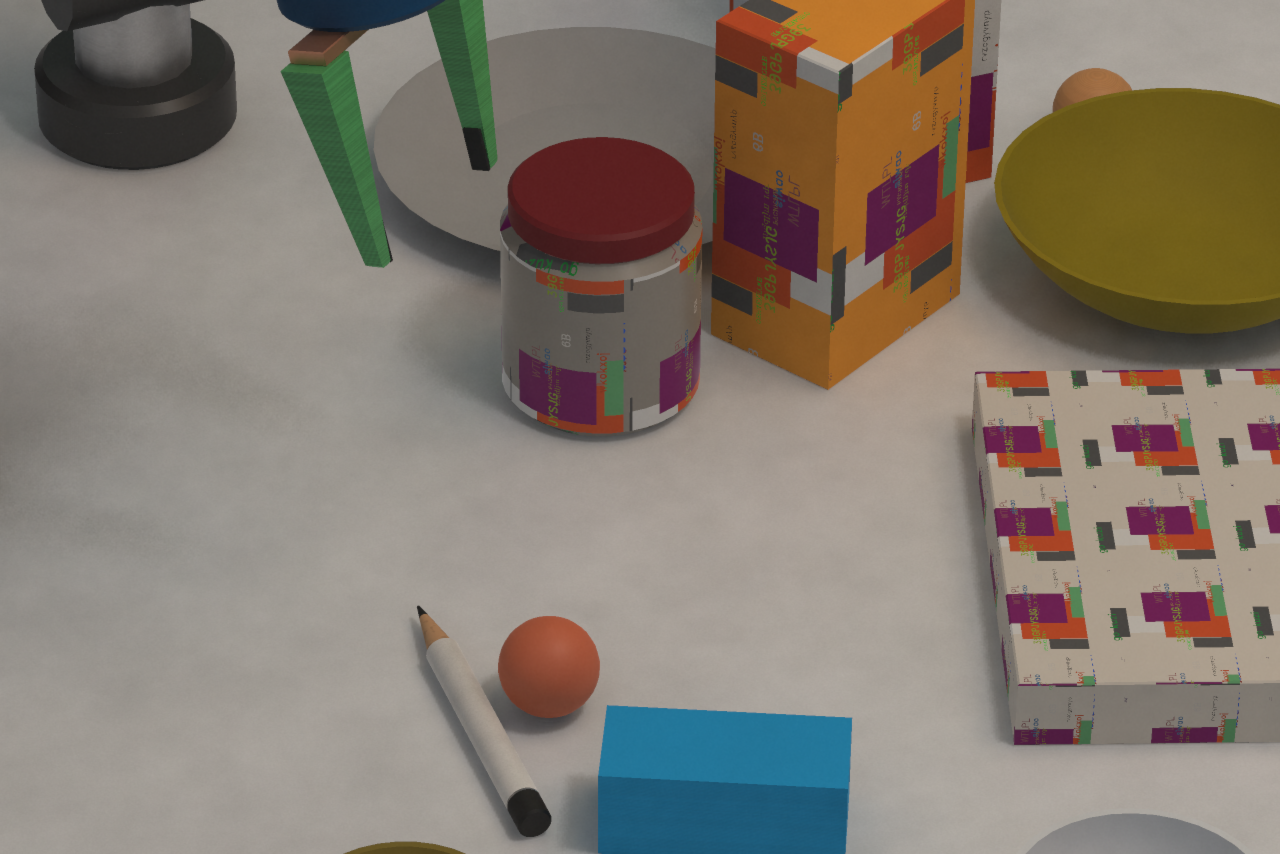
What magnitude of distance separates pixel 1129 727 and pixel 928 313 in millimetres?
304

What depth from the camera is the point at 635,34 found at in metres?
2.361

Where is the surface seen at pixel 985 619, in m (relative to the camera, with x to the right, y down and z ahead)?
(0.142, 0.079, 2.030)

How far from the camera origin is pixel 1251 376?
2.116 metres

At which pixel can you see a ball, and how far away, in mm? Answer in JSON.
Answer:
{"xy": [549, 666], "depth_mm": 1951}

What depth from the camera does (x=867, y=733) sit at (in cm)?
197.1

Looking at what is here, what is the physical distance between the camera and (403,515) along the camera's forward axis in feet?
6.843

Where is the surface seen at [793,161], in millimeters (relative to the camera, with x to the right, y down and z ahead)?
(65, -113, 2106)

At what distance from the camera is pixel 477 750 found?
6.396 feet

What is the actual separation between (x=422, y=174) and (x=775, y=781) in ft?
1.596

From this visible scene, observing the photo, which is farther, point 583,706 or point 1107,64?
point 1107,64

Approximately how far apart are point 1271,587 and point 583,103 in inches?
19.48

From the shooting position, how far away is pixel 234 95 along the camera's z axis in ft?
7.613

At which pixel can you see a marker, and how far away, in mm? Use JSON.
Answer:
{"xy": [484, 730], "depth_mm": 1950}

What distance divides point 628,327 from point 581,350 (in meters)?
0.023

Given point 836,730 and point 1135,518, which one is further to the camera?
point 1135,518

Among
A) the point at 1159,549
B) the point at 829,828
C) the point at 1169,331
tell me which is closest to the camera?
the point at 829,828

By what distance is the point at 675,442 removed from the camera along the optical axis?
6.984ft

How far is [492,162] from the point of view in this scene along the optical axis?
1986mm
